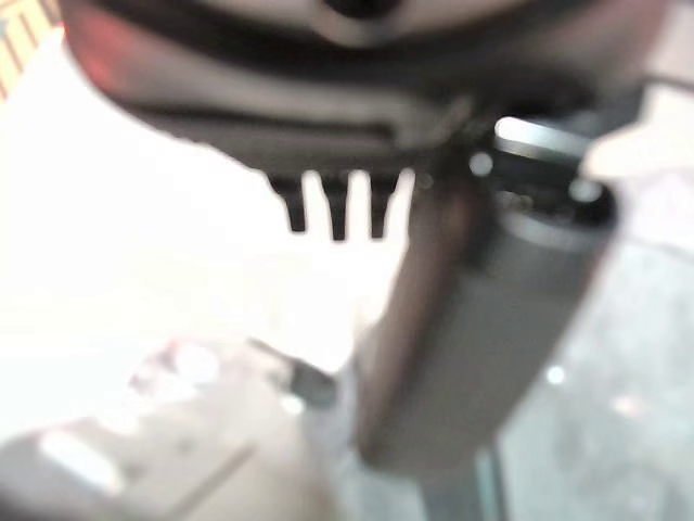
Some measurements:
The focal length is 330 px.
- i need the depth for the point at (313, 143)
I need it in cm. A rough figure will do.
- The camera is separated from the point at (313, 143) by 6 centimeters.
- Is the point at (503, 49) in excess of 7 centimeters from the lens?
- no
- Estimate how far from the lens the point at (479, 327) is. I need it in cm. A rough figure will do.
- Judging by eye, the point at (479, 327) is 6 centimeters from the camera.
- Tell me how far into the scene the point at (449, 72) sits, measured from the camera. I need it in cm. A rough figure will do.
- The point at (449, 72) lies at roughly 5 centimeters from the camera.
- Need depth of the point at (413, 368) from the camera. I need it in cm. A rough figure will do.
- The distance from the camera to the point at (413, 368) is 7 centimeters.
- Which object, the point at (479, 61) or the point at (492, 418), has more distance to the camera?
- Looking at the point at (479, 61) and the point at (492, 418), the one further back is the point at (492, 418).
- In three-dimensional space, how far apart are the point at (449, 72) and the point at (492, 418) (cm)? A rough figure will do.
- distance from the point at (449, 72) to the point at (492, 418) is roughly 7 centimeters
